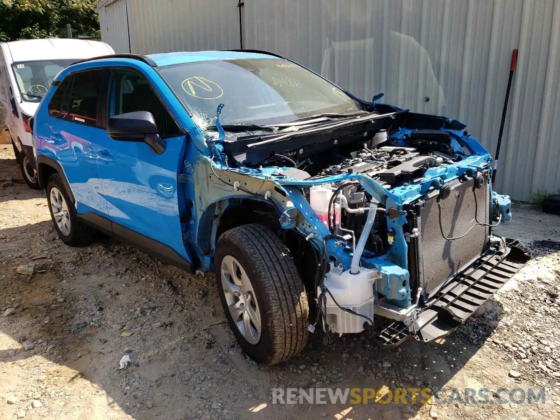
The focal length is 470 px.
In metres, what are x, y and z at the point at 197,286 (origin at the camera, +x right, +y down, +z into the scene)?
(-0.73, 0.68, 4.17)

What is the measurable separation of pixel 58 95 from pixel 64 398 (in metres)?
3.11

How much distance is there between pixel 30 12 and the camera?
19656 mm

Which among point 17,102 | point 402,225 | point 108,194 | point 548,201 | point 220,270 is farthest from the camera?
point 17,102

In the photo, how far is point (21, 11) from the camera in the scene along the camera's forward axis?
1950 centimetres

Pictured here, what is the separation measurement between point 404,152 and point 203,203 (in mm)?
1608

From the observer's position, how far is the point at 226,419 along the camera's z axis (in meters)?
2.70

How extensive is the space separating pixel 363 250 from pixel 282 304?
555 millimetres

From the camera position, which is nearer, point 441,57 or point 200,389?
point 200,389

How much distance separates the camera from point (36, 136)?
5.12m

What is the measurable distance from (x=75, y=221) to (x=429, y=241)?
12.1 feet

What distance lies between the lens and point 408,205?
2662 mm

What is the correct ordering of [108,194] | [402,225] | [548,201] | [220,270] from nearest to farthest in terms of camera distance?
[402,225] → [220,270] → [108,194] → [548,201]

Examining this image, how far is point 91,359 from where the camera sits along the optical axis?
10.8 feet

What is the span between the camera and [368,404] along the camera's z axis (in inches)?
109

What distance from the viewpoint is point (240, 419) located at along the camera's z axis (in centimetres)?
269

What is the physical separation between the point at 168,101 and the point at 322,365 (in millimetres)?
2118

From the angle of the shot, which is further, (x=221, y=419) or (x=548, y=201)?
(x=548, y=201)

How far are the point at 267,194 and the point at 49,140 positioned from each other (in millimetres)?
3177

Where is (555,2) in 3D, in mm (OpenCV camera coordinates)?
(3154, -2376, 5391)

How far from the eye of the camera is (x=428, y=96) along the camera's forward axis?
652 centimetres

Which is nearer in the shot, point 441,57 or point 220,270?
point 220,270

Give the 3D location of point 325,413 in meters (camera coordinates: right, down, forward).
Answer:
(0.26, 1.17, 2.71)
